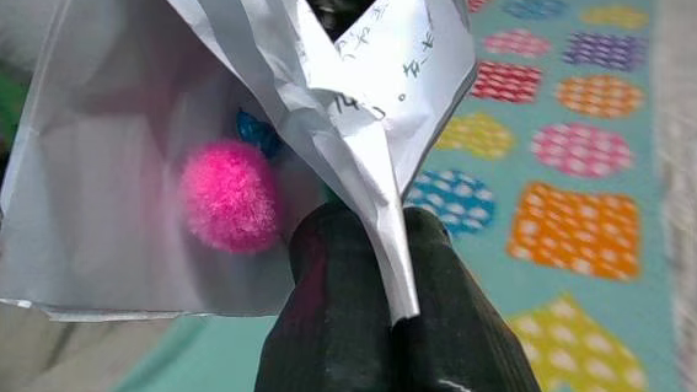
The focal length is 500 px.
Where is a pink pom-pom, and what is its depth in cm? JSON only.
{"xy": [230, 197], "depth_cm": 9.6}
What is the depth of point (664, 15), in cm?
98.4
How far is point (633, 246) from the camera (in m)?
0.535
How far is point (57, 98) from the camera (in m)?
0.079
